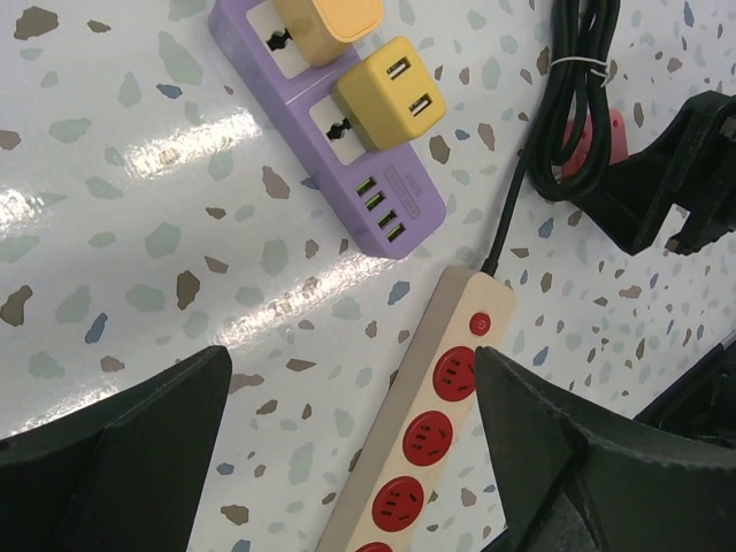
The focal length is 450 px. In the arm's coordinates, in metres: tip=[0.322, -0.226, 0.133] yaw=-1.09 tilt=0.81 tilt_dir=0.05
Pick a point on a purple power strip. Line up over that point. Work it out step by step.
Purple power strip: at (397, 171)
Going straight down, the gripper lands at: (271, 297)
Gap right in the image ≈ 0.063 m
Gap up in the image ≈ 0.071 m
Image right, in the arm's axes = (cos(yaw), sin(yaw)) = (cos(-1.09), sin(-1.09)) = (0.462, -0.887)
Image up, in the arm's axes = (-sin(yaw), cos(yaw)) = (0.887, 0.462)
Move = gap right * image right + gap up * image up = 0.063 * (0.462, -0.887) + 0.071 * (0.887, 0.462) = (0.092, -0.023) m
New position = tip + move = (0.322, -0.226) + (0.092, -0.023) = (0.414, -0.249) m
Distance to move = sqrt(0.092^2 + (-0.023)^2) = 0.095 m
Lined up to begin with (within 0.02 m)? 0.095 >= 0.02, so no
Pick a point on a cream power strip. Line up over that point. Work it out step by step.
Cream power strip: at (430, 397)
Going straight down, the gripper lands at: (271, 297)
Gap right in the image ≈ 0.092 m
Gap up in the image ≈ -0.065 m
Image right, in the arm's axes = (cos(yaw), sin(yaw)) = (cos(-1.09), sin(-1.09)) = (0.462, -0.887)
Image up, in the arm's axes = (-sin(yaw), cos(yaw)) = (0.887, 0.462)
Move = gap right * image right + gap up * image up = 0.092 * (0.462, -0.887) + (-0.065) * (0.887, 0.462) = (-0.015, -0.112) m
New position = tip + move = (0.322, -0.226) + (-0.015, -0.112) = (0.307, -0.338) m
Distance to move = sqrt((-0.015)^2 + (-0.112)^2) = 0.113 m
Lined up to begin with (within 0.02 m)? 0.113 >= 0.02, so no
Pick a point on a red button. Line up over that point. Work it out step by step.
Red button: at (481, 321)
Going straight down, the gripper lands at: (271, 297)
Gap right in the image ≈ 0.128 m
Gap up in the image ≈ -0.019 m
Image right, in the arm's axes = (cos(yaw), sin(yaw)) = (cos(-1.09), sin(-1.09)) = (0.462, -0.887)
Image up, in the arm's axes = (-sin(yaw), cos(yaw)) = (0.887, 0.462)
Move = gap right * image right + gap up * image up = 0.128 * (0.462, -0.887) + (-0.019) * (0.887, 0.462) = (0.042, -0.122) m
New position = tip + move = (0.322, -0.226) + (0.042, -0.122) = (0.364, -0.348) m
Distance to move = sqrt(0.042^2 + (-0.122)^2) = 0.129 m
Lined up to begin with (within 0.02 m)? 0.129 >= 0.02, so no
